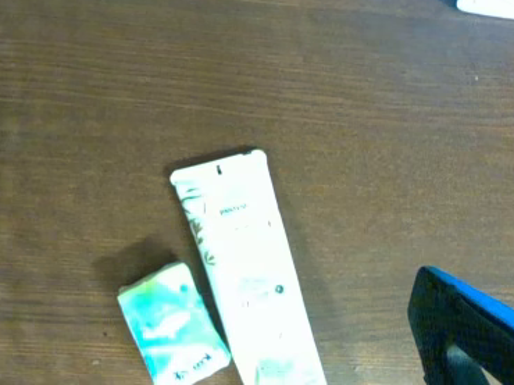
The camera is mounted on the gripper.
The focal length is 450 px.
Tell me how far the end effector's fingertips are from the white tube at column 222, row 188. In centimetres, please. Return JSON.
Answer:
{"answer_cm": 24.0}
Estimate how much forward motion is left before the fingertips draw level with the small teal packet at column 179, row 342. In centimetres, please. Return JSON.
Answer:
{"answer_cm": 13.9}
Calculate the gripper-frame translation, excluding approach, that aligns the gripper with the small teal packet at column 179, row 342. In centimetres, please. Return JSON. Positive means left and up.
Answer:
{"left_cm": 0.8, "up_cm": -18.5}
